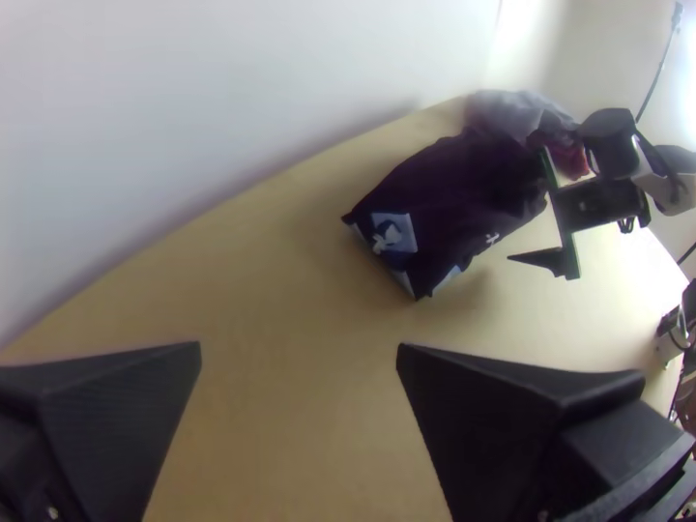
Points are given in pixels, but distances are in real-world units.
<question>Between the spot at (532, 123) and the spot at (442, 321), what's the distance? No need to be exact. Use a full sentence.</question>
<answer>The spot at (442, 321) lies at a distance from the spot at (532, 123) of about 45 cm.</answer>
<question>Find the distance between the spot at (244, 163) and the camera. No need to be exact. Use a full sentence.</question>
<answer>Looking through the camera, the spot at (244, 163) is about 57 cm away.</answer>
<question>In the actual world, the spot at (256, 354) is how far from the spot at (252, 275)? No need to be exact. Use a full sentence.</question>
<answer>The distance of the spot at (256, 354) from the spot at (252, 275) is about 10 cm.</answer>
<question>Less than 93 cm from the camera: is that where the spot at (442, 321) is?</question>
<answer>Yes.</answer>
